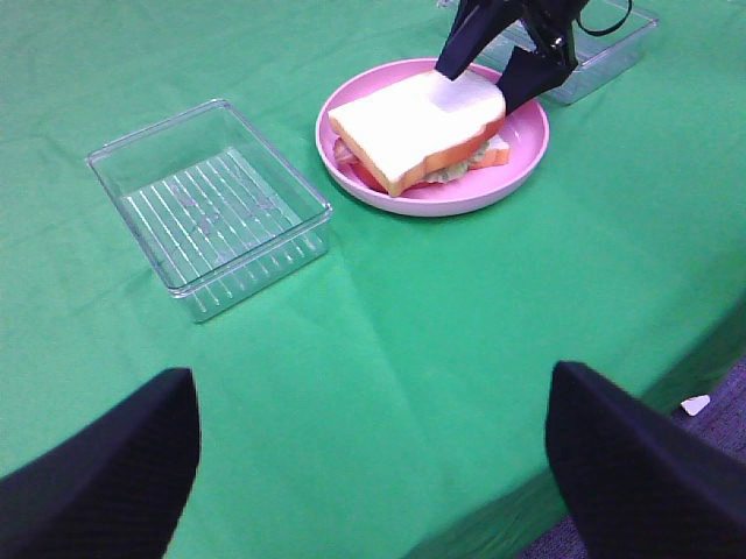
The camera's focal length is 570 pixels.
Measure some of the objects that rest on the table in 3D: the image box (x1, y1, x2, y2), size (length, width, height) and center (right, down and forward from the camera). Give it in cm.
1. clear plastic container: [87, 99, 332, 321], [19.2, 13.2, 4.9], [-13.6, -6.5, 47.9] cm

